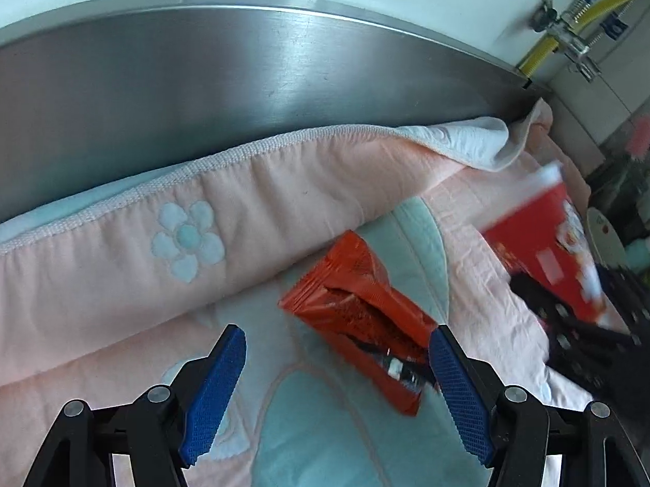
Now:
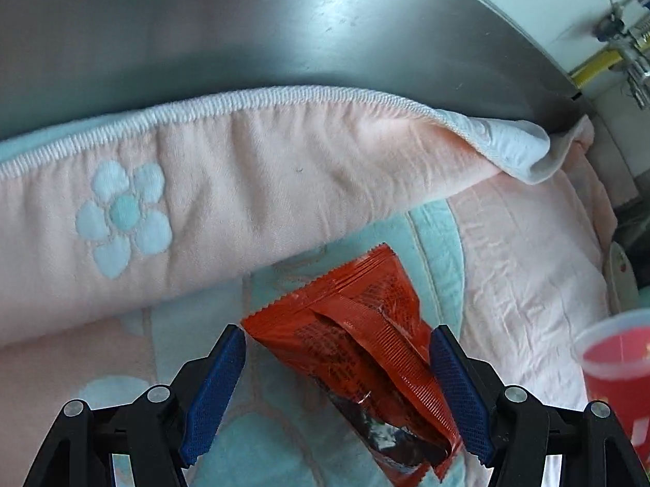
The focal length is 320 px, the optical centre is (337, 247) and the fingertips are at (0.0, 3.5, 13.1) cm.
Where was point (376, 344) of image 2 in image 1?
[379, 302]
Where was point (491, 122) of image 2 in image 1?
[449, 126]
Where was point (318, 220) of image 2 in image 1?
[324, 225]
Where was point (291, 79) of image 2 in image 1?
[288, 125]
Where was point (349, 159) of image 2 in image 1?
[339, 179]
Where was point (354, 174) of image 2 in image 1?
[344, 189]
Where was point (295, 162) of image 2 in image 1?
[301, 186]
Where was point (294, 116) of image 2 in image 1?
[294, 153]
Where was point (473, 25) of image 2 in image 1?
[418, 55]
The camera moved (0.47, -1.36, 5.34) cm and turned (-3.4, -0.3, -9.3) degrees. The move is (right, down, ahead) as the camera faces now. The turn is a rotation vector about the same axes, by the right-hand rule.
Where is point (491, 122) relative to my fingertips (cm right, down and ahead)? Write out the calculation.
Same point in image 1: (449, 126)
Lens distortion: too large to triangulate
Depth by eye ≈ 22.7 cm
Right of the camera ≈ 12.6 cm
Down from the camera ≈ -10.3 cm
Offset = (right, down, depth) − fingertips = (12.6, -10.3, 22.7) − (0.0, 3.5, 13.1) = (12.6, -13.8, 9.6) cm
Is that point where the fingertips would close? no
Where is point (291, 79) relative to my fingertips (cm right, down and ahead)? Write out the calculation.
Same point in image 1: (288, 125)
Lens distortion: large, but it has little effect on this depth
With the camera's turn undone = (288, 125) rotated by (3.4, 0.3, 9.3) degrees = (311, 96)
Shift in x = 311 − 291 = 20 px
Pixels from centre = 311 − 337 = -26 px
Depth = (focal length × move right − pixels from centre × move ahead) ÷ shift = (320 × 0.47 − (-26) × 5.34) ÷ 20 = (150.4 − (-138.84)) ÷ 20 = 289.24 ÷ 20 = 14.5 cm
Right of the camera ≈ -2.3 cm
Down from the camera ≈ -8.6 cm
Offset = (right, down, depth) − fingertips = (-2.3, -8.6, 14.5) − (0.0, 3.5, 13.1) = (-2.3, -12.1, 1.4) cm
Is that point where the fingertips would close? no
